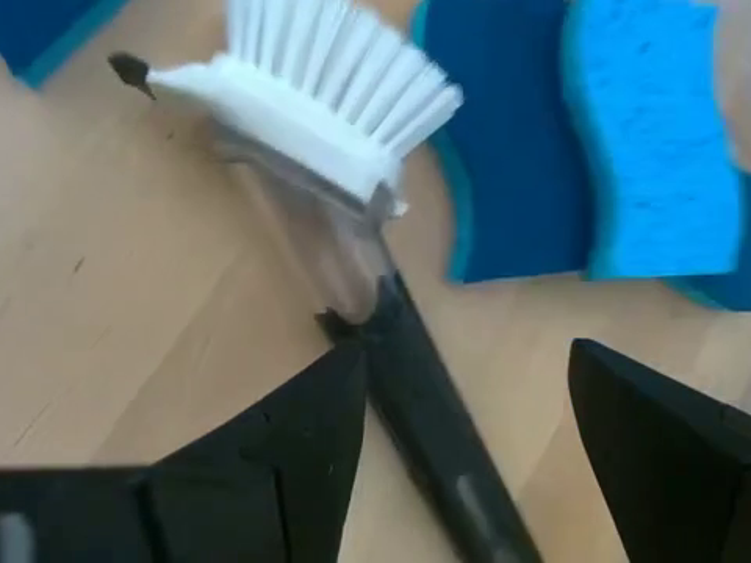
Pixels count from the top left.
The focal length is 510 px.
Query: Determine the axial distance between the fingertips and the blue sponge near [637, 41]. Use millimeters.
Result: 101 mm.
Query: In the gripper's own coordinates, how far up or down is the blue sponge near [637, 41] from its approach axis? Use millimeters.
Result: Up by 71 mm.
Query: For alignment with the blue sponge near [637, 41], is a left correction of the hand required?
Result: Nope.
